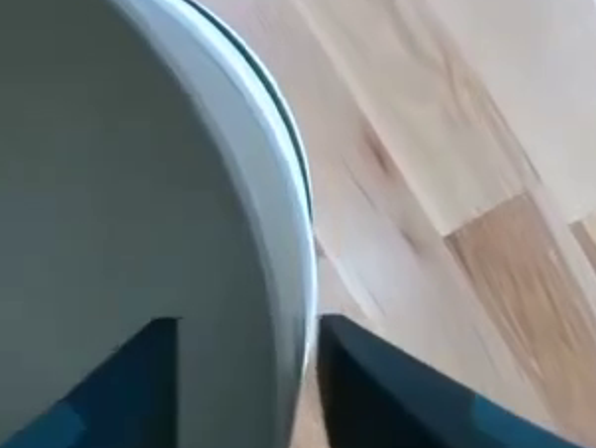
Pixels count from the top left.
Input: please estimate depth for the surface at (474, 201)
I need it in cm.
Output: around 28 centimetres
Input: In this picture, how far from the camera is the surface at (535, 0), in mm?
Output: around 261 millimetres
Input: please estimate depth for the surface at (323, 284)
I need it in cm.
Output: around 29 centimetres
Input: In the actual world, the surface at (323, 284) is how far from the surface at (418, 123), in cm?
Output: around 8 centimetres
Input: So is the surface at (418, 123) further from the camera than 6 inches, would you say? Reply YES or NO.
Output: YES
